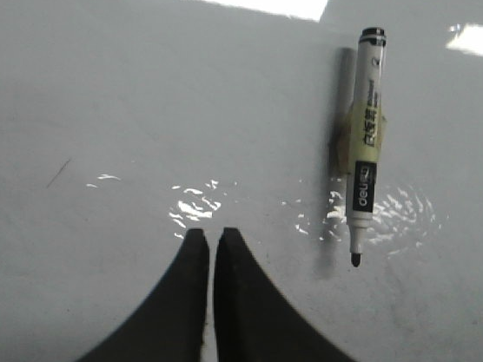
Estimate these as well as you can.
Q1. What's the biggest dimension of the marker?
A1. about 5.3 in

